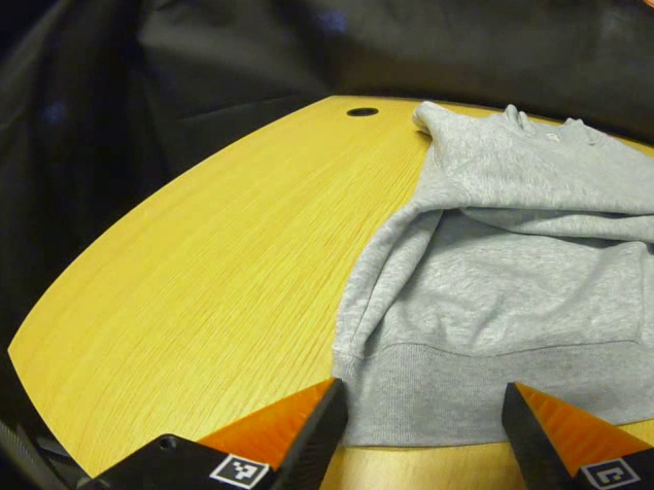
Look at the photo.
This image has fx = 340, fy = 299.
| spatial distance the spot at <491, 168> to the yellow wood-grain tabletop located at <197, 274> (centimeters) | 23.4 |
| estimated depth of the spot at <491, 168> (centimeters) | 21.6 |
| range to the yellow wood-grain tabletop located at <197, 274> (centimeters) | 22.9 |
| the spot at <183, 92> depth (centimeters) | 61.3 |
| the spot at <487, 380>-the spot at <383, 195> closer to camera | spot at <487, 380> |
| sensor-to-spot at <547, 380> distance (centimeters) | 11.7 |
| depth to the spot at <509, 22> (centimeters) | 34.3 |
| the spot at <356, 66> camera depth (centimeters) | 53.8 |
